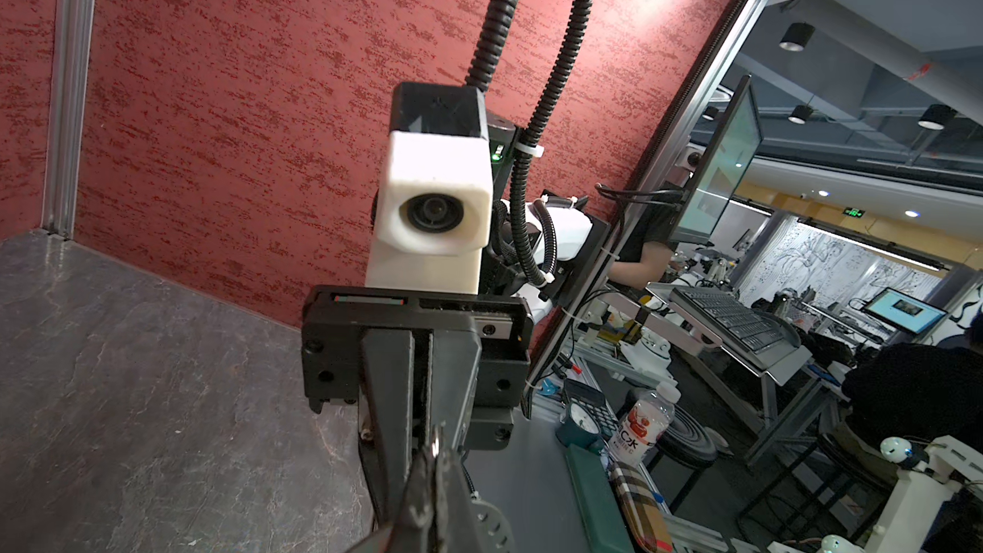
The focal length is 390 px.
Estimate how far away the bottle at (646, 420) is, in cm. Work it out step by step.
Actual size ≈ 17.4 cm
Edges: (620, 460), (670, 384)
Apparent size = √((670 − 620)² + (460 − 384)²) = 91 px
Distance = focal length × actual size ÷ apparent size = 390 × 17.4 ÷ 91 = 74.6 cm
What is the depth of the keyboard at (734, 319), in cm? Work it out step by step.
Actual size ≈ 16.0 cm
Edges: (684, 286), (773, 344)
Apparent size = √((773 − 684)² + (344 − 286)²) = 106 px
Distance = focal length × actual size ÷ apparent size = 390 × 16.0 ÷ 106 = 58.9 cm
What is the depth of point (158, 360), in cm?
57.6
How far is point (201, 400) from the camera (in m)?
0.55
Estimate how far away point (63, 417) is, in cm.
45.8
